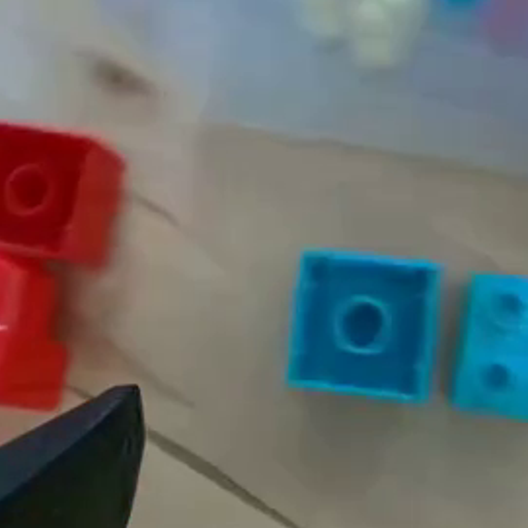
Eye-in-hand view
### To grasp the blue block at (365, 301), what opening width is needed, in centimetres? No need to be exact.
It's about 3cm across.

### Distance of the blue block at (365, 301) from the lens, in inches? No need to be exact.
6in.

